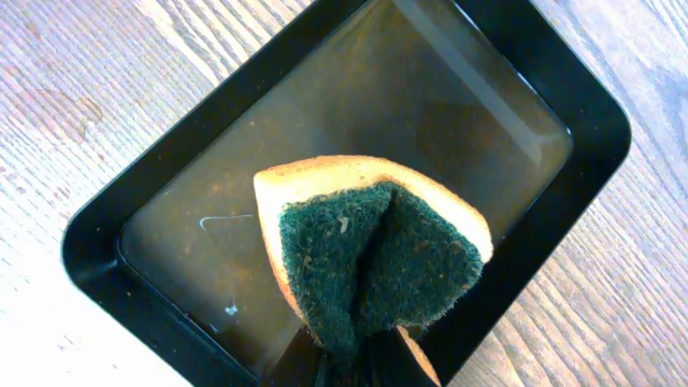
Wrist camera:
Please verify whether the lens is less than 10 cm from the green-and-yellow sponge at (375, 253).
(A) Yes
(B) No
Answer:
A
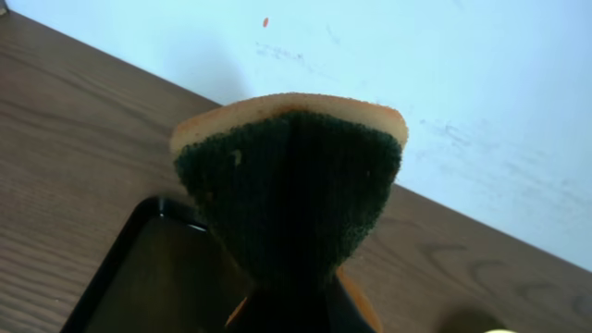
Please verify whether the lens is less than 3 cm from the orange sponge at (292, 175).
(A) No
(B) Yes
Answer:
A
